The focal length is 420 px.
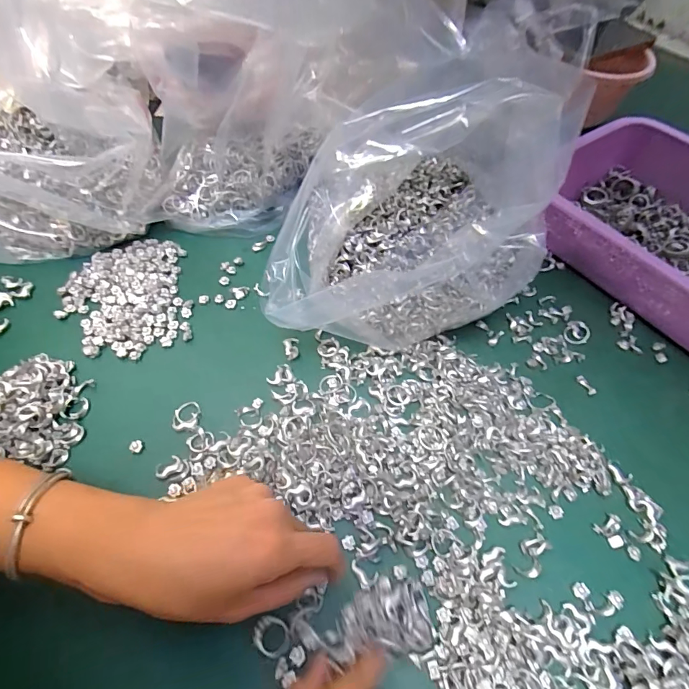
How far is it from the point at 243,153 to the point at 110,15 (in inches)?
6.97

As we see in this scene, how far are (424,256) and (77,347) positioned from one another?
327mm

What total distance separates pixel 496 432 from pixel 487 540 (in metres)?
0.082

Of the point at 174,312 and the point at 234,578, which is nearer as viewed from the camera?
the point at 234,578

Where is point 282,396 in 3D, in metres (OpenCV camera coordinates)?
(-0.053, 0.044, 0.362)

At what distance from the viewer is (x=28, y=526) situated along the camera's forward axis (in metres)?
0.222

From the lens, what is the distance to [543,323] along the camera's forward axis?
42.0 cm

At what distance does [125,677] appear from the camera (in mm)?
305

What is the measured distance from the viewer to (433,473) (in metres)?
0.328

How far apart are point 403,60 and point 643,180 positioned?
346 millimetres

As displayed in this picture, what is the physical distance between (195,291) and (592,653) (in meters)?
0.426

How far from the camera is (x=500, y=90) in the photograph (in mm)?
277

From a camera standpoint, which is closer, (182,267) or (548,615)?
(548,615)

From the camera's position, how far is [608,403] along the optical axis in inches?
14.78

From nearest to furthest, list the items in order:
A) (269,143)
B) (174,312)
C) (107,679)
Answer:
1. (107,679)
2. (174,312)
3. (269,143)

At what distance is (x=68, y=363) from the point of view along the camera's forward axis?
362mm

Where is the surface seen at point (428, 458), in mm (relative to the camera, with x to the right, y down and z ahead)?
(66, 90, 332)

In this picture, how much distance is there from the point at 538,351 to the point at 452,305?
0.097 metres

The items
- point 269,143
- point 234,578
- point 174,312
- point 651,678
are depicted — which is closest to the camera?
point 234,578

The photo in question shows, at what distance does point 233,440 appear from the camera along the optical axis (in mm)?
337

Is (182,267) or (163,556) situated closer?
(163,556)

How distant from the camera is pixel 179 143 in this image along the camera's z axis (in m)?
0.455

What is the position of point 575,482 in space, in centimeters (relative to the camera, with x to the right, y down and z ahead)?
(18.2, 10.9, 33.1)
